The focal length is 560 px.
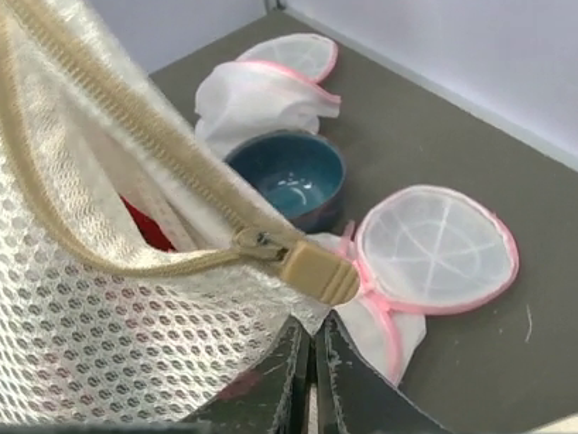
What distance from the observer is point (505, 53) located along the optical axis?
25.82 inches

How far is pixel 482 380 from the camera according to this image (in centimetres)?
46.7

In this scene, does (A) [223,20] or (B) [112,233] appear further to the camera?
(A) [223,20]

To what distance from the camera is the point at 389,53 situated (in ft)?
2.717

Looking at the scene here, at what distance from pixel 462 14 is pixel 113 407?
25.73 inches

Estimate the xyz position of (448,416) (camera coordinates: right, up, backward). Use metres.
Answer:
(0.135, -0.169, -0.451)

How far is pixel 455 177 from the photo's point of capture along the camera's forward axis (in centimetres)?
63.7

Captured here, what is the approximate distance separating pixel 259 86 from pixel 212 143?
9.2cm

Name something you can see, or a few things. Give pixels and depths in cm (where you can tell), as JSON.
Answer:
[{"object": "blue bowl", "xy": [287, 176], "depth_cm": 65.0}, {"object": "red bra", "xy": [150, 225]}]

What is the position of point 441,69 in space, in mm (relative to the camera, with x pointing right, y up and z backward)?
(210, 201, -757)

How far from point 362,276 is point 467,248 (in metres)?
0.120

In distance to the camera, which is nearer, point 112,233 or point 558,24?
point 112,233

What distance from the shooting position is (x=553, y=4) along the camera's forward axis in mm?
573

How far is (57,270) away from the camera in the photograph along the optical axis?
0.499 ft

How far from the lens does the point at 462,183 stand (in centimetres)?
62.9

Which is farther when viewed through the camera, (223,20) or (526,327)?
(223,20)

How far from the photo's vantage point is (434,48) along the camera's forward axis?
2.459 feet

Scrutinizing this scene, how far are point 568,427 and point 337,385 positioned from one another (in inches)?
8.24
